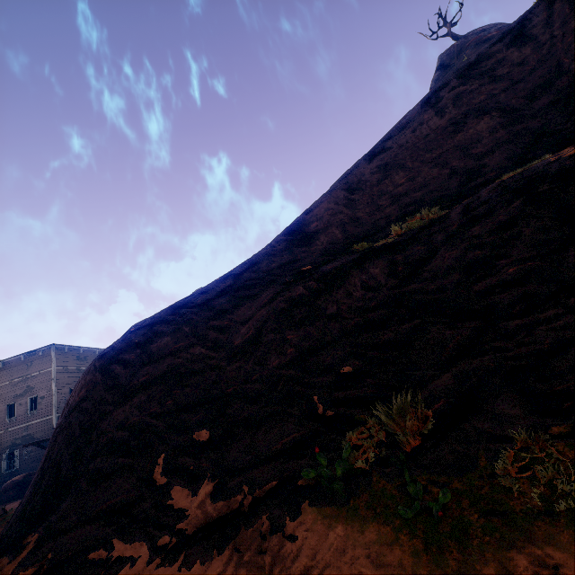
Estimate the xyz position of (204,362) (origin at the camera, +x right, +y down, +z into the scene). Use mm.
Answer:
(-2161, 1951, 7477)

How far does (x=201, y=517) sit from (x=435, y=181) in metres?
11.1

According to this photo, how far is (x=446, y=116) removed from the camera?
35.9 ft

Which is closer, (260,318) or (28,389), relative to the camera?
(260,318)

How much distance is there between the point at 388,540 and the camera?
2.65 m

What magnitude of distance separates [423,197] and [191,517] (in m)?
10.6

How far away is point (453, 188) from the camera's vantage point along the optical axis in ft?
30.7

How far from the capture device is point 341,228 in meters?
11.0

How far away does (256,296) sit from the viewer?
29.3 ft

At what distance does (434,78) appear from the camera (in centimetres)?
1959

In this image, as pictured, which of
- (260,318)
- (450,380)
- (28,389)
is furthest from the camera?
(28,389)

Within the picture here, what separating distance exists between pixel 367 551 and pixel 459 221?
6.54 m

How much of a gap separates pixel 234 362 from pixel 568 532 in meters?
5.99

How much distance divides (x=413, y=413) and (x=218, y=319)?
6273mm

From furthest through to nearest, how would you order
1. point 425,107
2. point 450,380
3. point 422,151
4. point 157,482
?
point 425,107 → point 422,151 → point 157,482 → point 450,380

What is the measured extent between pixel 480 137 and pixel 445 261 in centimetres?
661

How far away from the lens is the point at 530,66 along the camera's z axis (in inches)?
384

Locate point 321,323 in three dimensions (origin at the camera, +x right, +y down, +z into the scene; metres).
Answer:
(0.79, 0.86, 6.76)

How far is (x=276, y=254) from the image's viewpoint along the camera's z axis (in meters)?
11.1

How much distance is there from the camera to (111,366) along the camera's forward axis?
8.65 metres

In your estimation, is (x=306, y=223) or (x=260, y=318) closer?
(x=260, y=318)

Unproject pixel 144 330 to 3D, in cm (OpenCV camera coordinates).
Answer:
(-493, 147, 988)

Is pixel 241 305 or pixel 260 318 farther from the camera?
pixel 241 305
